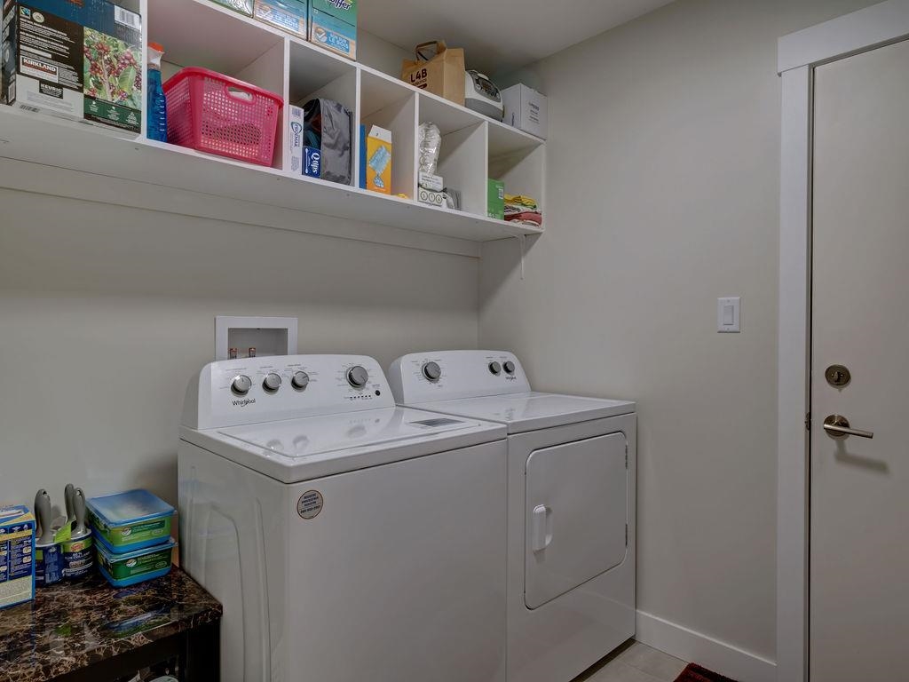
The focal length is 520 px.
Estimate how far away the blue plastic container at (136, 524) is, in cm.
142.7
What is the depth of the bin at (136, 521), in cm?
142.7
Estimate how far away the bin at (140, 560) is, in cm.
139.2
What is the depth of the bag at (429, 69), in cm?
204.8
